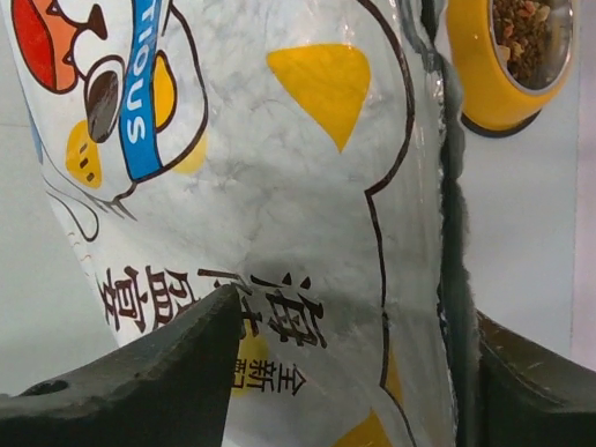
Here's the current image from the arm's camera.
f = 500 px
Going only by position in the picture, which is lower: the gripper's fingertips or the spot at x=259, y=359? The spot at x=259, y=359.
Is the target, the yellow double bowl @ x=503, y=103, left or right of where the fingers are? Right.
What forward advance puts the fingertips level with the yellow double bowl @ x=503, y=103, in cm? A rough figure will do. 32 cm.
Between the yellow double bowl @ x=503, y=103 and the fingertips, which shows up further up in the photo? The yellow double bowl @ x=503, y=103.
